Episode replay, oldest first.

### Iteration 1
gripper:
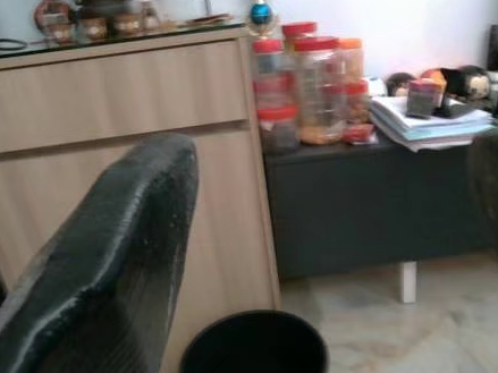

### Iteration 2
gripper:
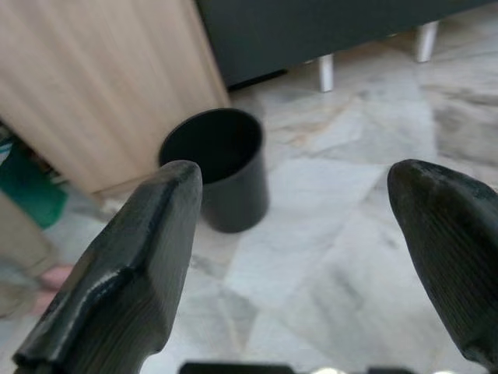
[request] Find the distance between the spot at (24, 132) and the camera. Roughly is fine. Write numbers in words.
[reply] eighty-eight centimetres
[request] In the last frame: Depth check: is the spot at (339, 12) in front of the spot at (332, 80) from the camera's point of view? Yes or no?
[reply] yes
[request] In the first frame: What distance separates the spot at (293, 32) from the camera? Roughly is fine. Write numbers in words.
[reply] one hundred eighteen centimetres
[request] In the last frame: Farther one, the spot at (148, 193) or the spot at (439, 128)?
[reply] the spot at (439, 128)
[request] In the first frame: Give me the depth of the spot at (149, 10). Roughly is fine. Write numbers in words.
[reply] one hundred eight centimetres
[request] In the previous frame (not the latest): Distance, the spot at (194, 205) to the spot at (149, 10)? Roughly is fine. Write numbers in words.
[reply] one hundred eight centimetres
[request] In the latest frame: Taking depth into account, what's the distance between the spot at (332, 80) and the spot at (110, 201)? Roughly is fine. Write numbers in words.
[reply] ninety-five centimetres
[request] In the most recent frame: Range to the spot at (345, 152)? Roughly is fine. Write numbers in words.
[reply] one hundred five centimetres
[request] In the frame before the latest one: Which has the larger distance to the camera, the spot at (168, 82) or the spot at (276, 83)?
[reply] the spot at (276, 83)
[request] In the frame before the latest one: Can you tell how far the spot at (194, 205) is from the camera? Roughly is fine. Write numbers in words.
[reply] ten centimetres
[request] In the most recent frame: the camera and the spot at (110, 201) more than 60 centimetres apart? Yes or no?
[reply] yes
